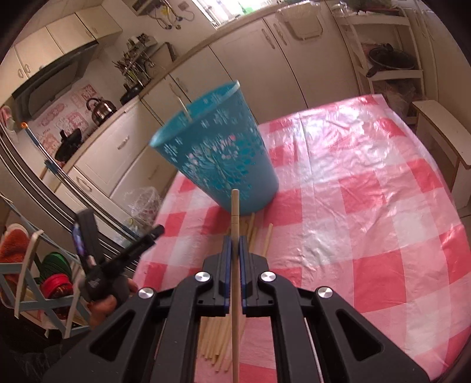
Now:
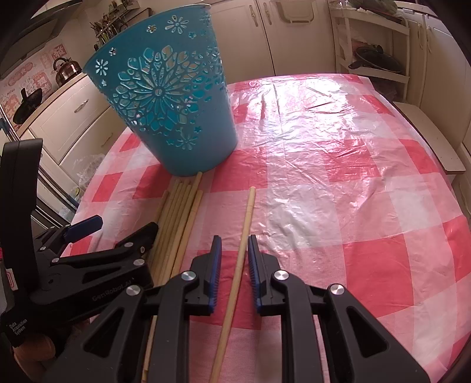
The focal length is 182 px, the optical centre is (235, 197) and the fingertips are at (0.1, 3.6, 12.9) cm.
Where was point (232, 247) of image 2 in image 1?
[279, 266]
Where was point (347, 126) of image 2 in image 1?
[362, 159]
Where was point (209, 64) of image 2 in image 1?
[250, 138]
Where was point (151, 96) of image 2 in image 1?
[214, 169]
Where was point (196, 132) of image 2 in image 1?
[248, 187]
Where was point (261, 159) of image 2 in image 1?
[297, 199]
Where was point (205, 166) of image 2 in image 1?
[256, 207]
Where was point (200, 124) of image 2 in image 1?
[250, 181]
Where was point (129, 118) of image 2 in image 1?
[198, 182]
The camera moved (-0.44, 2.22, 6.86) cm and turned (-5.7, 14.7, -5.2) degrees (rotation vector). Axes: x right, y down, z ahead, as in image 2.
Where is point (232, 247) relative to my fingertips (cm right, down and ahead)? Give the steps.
Match in image 1: (279, 266)
Lens distortion: small
Corrected for the turn = (279, 266) rotated by (5.7, -14.7, 5.2) degrees = (226, 246)
Parallax in x = 226 - 232 = -6 px, too small to triangulate
Estimated depth: about 13.3 cm
Right of the camera: about -0.3 cm
Down from the camera: about 3.8 cm
Offset = (right, down, depth) - fingertips = (-0.3, 3.8, 13.3) - (0.1, 3.6, 12.9) = (-0.4, 0.2, 0.4) cm
If I closed now, would that point be between the fingertips? yes
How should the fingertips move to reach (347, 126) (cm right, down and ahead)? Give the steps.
Match in image 1: (362, 159)
Lens distortion: too large to triangulate
Estimated depth: about 17.4 cm
Right of the camera: about 13.3 cm
Down from the camera: about -8.4 cm
Offset = (right, down, depth) - fingertips = (13.3, -8.4, 17.4) - (0.1, 3.6, 12.9) = (13.2, -12.0, 4.5) cm
If I closed now, would that point be between the fingertips? no
